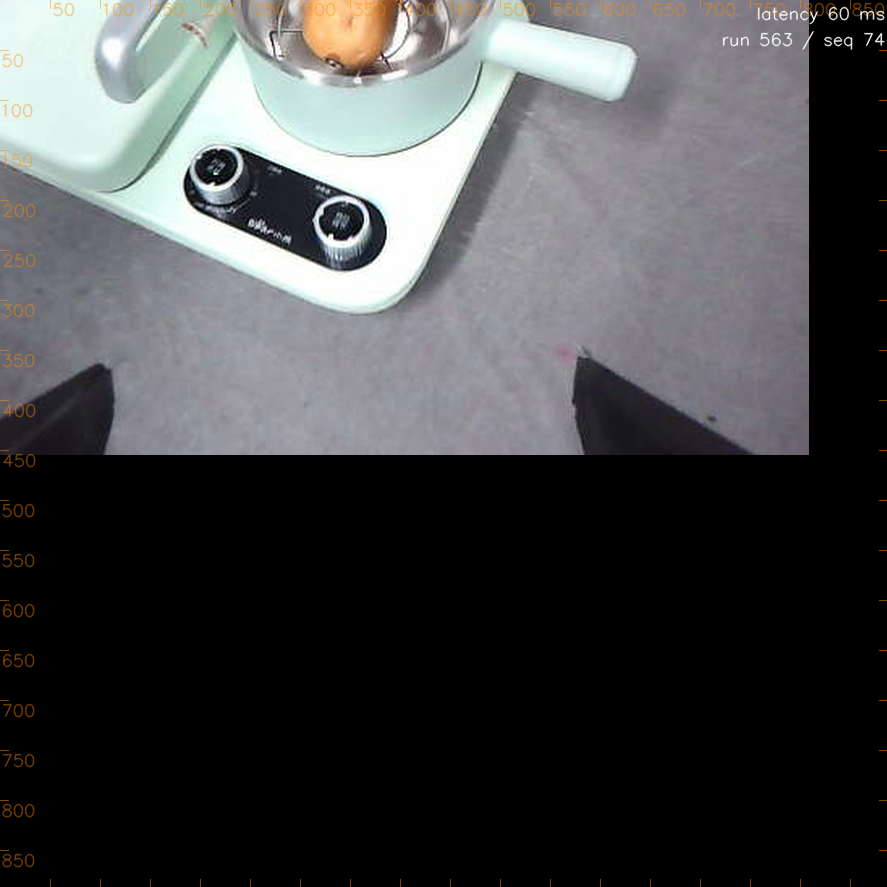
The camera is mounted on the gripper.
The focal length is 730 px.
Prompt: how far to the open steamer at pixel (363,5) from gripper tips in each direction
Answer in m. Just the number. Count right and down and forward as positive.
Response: (+0.011, -0.032, +0.317)

